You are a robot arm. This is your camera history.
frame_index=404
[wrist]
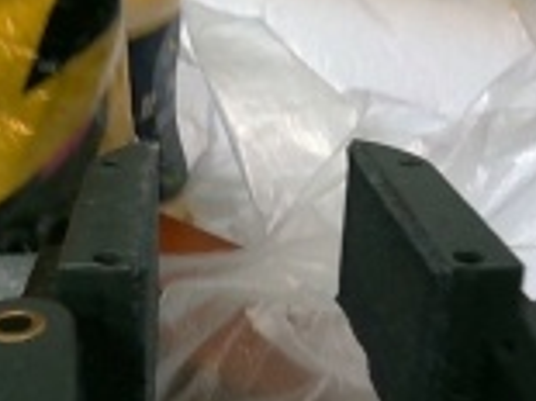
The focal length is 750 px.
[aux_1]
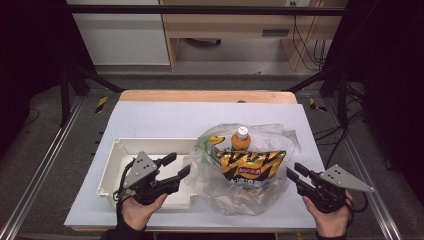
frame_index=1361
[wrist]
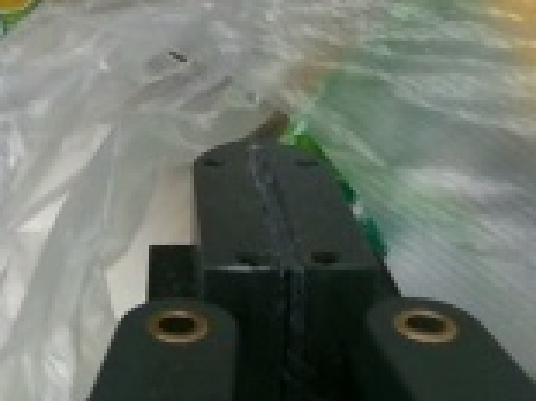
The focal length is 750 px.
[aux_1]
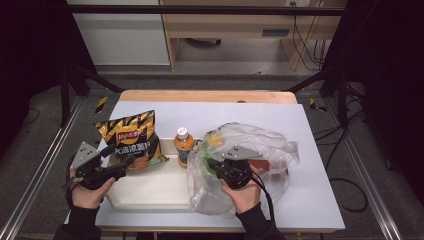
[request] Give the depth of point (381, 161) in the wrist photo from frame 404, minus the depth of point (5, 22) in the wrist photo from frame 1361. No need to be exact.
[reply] -15 cm
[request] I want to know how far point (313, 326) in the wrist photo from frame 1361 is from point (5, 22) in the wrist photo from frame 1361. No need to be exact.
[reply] 21 cm
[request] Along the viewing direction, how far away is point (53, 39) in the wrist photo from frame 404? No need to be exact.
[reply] 11 cm
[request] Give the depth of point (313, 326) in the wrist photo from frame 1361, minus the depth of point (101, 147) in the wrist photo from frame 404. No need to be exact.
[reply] -3 cm
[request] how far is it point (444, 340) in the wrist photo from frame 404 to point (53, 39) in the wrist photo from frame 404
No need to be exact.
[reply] 7 cm
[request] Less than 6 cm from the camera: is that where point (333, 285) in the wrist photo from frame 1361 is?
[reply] no
